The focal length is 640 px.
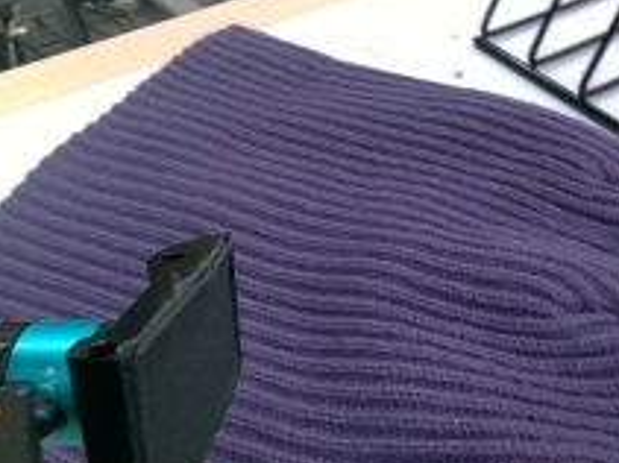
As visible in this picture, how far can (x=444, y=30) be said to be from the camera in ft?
1.04

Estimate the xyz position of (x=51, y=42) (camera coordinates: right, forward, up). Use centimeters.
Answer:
(-57.5, 152.1, 42.7)

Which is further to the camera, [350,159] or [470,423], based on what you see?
[350,159]

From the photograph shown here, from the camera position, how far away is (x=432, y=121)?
0.23m

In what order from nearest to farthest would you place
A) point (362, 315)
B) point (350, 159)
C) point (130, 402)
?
point (130, 402) → point (362, 315) → point (350, 159)

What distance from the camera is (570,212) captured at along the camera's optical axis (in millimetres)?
195

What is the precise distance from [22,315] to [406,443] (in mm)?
120

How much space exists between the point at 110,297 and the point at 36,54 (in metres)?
1.49

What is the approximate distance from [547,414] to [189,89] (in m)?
0.19

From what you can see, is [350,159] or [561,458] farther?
[350,159]

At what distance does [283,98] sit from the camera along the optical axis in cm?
25.8

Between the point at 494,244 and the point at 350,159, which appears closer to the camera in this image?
the point at 494,244

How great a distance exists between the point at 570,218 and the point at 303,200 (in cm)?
8.7

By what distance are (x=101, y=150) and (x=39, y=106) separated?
0.09 meters

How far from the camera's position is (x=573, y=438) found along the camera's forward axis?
14.2 centimetres

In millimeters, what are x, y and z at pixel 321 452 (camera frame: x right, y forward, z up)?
(3, 152, -53)

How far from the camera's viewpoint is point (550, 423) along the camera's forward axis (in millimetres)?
145

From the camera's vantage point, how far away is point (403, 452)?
0.474 feet

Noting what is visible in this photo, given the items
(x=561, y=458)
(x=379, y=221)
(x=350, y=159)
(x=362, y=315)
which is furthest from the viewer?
(x=350, y=159)

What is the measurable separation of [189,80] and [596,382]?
19.7 cm

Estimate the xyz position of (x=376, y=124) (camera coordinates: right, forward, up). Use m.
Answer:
(0.026, 0.236, 0.040)

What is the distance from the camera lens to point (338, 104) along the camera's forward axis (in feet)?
0.81

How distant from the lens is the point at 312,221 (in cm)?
20.6
